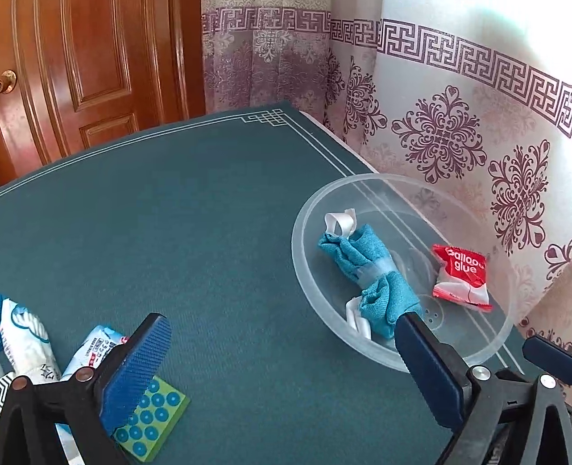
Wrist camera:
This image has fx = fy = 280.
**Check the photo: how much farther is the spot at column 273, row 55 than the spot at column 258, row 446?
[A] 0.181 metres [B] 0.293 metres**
[B] 0.293 metres

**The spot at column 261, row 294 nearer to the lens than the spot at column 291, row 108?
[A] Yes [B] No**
[A] Yes

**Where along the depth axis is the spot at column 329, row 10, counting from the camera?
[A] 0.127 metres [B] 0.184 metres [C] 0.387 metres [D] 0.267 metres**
[C] 0.387 metres

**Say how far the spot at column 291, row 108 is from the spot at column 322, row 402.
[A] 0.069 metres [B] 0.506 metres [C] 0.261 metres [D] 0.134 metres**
[B] 0.506 metres

